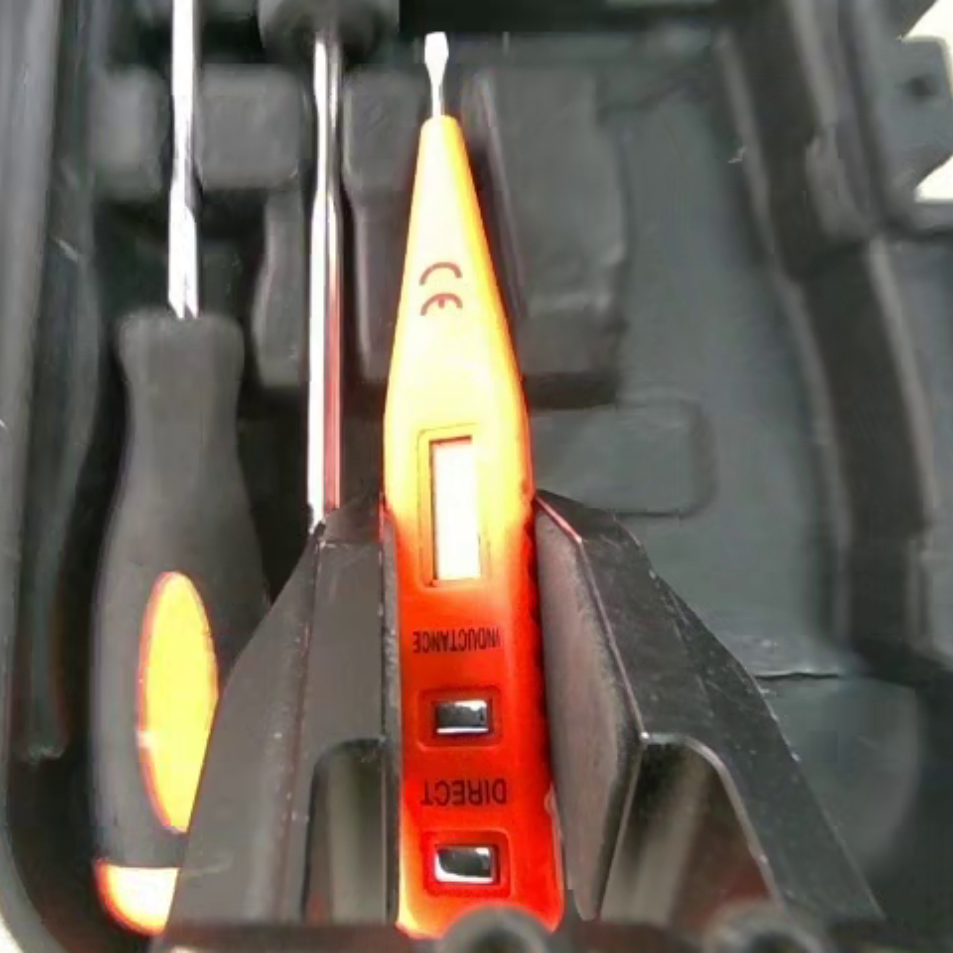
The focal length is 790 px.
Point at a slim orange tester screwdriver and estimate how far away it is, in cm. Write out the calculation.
Pixel: (479, 842)
Opposite edges: (384, 486), (533, 480)
Apparent span = √((533 − 384)² + (486 − 480)²) = 149 px
Physical span ≈ 1.7 cm
Distance = focal length × physical span / apparent span = 790 × 1.7 / 149 = 9.0 cm
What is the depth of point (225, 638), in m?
0.102
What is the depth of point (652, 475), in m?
0.126
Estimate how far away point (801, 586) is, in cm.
12.2
